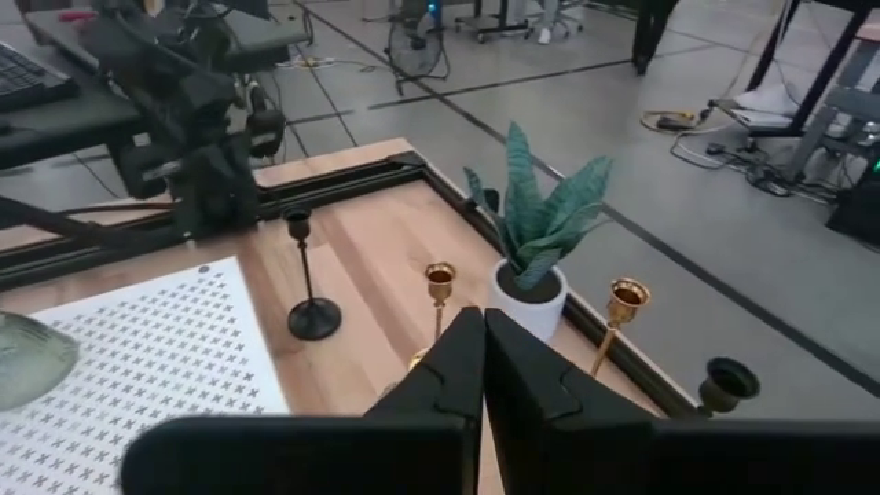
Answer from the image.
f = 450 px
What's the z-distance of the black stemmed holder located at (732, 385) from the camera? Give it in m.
0.292

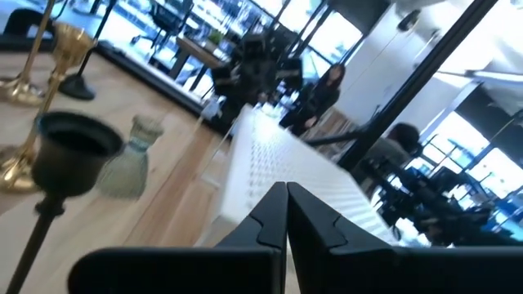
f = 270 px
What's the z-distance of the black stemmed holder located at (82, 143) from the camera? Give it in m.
0.116

